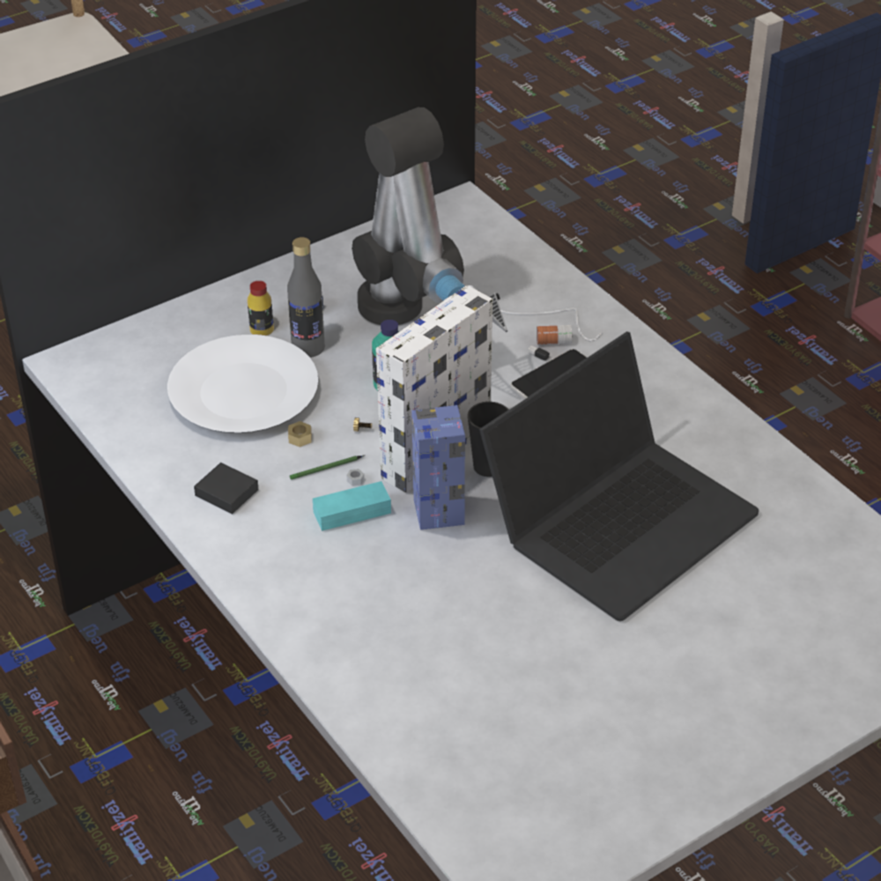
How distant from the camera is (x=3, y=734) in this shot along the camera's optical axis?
2.676 metres

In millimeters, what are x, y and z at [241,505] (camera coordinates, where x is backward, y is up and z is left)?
(-3121, -106, 325)

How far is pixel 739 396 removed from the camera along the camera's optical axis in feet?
14.238

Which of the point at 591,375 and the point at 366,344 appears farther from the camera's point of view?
the point at 366,344

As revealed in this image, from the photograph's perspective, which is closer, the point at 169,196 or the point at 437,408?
the point at 437,408

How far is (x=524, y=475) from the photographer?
9.918 feet

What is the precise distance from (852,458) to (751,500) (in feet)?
3.705

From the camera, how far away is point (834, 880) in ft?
11.052

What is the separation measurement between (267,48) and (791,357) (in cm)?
165.2

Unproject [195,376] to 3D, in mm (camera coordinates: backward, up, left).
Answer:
(-3351, 112, 431)

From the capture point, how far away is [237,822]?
3.467 m

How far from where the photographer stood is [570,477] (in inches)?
121.79

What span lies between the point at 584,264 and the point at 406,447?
174.1 centimetres

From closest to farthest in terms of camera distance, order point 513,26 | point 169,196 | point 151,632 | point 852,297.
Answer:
point 169,196 → point 151,632 → point 852,297 → point 513,26

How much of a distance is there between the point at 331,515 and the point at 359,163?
2.773ft

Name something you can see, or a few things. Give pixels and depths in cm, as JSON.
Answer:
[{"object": "plug", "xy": [539, 352], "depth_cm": 338.8}, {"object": "nut", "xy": [353, 479], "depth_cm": 314.7}]

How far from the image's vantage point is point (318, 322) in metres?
3.361

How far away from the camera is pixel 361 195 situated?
365.8 cm
